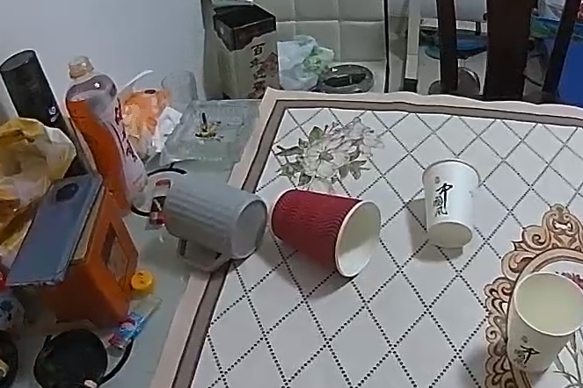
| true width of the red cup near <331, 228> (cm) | 7.3 |
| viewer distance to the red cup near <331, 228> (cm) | 55.7 |
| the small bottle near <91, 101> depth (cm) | 58.2 |
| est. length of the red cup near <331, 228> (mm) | 126 |
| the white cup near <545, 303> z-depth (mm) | 466 |
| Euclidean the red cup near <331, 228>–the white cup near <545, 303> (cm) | 22.8 |
